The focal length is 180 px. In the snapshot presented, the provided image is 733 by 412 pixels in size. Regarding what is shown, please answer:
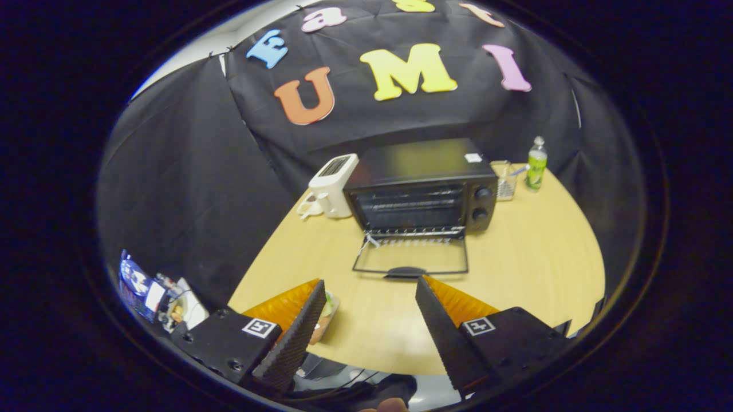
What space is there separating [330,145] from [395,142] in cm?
29.5

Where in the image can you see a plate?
[326, 319]

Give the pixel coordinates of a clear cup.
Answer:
(505, 180)

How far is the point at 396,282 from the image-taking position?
0.396 metres

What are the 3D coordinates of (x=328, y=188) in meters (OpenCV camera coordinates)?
(-0.131, -0.070, 0.545)

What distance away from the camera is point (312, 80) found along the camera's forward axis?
59.8cm

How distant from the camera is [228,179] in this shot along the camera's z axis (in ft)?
2.396

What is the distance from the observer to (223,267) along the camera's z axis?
770 millimetres

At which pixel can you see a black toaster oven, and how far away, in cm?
(421, 186), 35.9 cm

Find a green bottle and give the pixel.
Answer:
[537, 164]

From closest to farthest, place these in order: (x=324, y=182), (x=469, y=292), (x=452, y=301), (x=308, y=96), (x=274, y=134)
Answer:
1. (x=452, y=301)
2. (x=469, y=292)
3. (x=324, y=182)
4. (x=308, y=96)
5. (x=274, y=134)

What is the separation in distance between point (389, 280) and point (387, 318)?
0.360 ft

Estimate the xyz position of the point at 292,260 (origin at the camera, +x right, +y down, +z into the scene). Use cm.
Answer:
(-25.6, 19.1, 53.8)

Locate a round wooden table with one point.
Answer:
[532, 263]

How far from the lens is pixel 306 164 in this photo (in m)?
0.878

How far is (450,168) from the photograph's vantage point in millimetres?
368

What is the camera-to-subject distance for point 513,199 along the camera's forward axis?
0.455 metres

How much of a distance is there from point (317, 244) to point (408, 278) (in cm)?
32.8

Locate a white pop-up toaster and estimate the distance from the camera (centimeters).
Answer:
(330,186), 54.0 centimeters

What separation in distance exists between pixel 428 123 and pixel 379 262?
630 millimetres

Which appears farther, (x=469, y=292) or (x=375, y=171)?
(x=375, y=171)

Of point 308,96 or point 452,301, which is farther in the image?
point 308,96

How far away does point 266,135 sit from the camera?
0.776 metres
